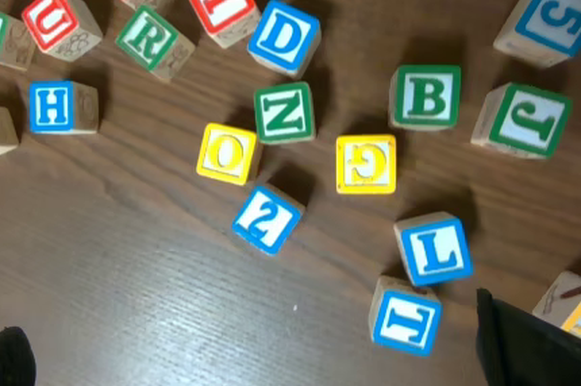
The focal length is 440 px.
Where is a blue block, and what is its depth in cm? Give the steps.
Location: (268, 217)
Endpoints: (243, 206), (290, 235)
Apparent size = sqrt((290 - 243)^2 + (235 - 206)^2) = 55 px
True size: about 3.0 cm
Distance = focal length * true size / apparent size = 440 * 3.0 / 55 = 24.0 cm
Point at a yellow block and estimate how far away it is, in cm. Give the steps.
Location: (365, 151)
Endpoints: (337, 164), (395, 164)
Apparent size = 395 - 337 = 58 px
True size: about 2.9 cm
Distance = focal length * true size / apparent size = 440 * 2.9 / 58 = 22.0 cm
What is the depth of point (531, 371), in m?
0.08
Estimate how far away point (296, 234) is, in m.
0.27
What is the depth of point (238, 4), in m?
0.24
